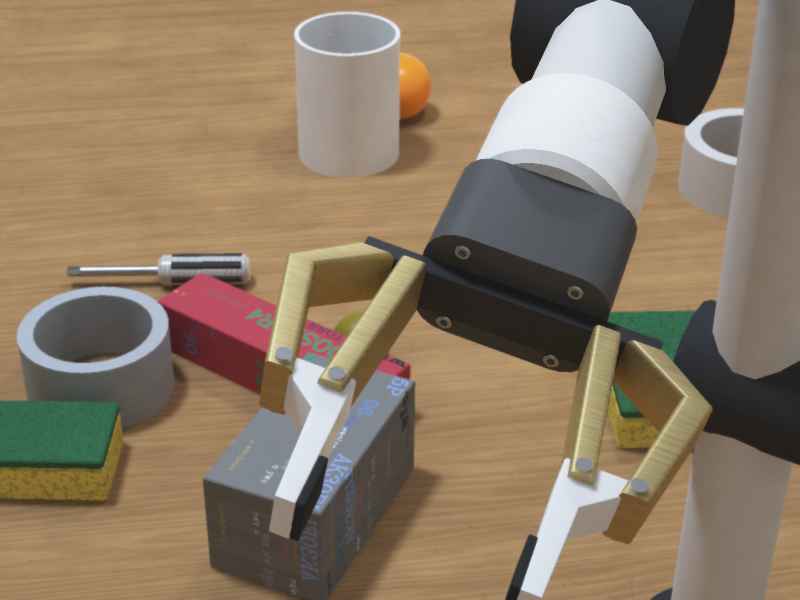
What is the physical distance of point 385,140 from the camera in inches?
47.65

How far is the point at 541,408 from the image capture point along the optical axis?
3.160 feet

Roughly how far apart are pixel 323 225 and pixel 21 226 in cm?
23.4

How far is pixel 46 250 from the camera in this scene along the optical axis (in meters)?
1.118

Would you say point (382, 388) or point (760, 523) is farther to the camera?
point (382, 388)

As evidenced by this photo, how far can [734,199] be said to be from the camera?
0.608 m

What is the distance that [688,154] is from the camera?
117.2 cm

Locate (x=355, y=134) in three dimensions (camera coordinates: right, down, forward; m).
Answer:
(-0.036, -0.133, 1.193)

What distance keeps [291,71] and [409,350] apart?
45.4 centimetres

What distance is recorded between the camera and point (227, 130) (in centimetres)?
128.2

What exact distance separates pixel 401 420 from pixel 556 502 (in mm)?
495

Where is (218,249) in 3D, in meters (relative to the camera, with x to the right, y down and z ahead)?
(-0.138, -0.038, 1.121)

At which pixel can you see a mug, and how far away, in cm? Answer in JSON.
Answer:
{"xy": [348, 93], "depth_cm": 117.1}

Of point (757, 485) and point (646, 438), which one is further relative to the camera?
point (646, 438)

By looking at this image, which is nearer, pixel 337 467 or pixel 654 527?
pixel 337 467

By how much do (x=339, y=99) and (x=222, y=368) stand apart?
0.289 meters

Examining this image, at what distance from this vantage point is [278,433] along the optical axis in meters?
0.834

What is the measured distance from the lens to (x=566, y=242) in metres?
0.426
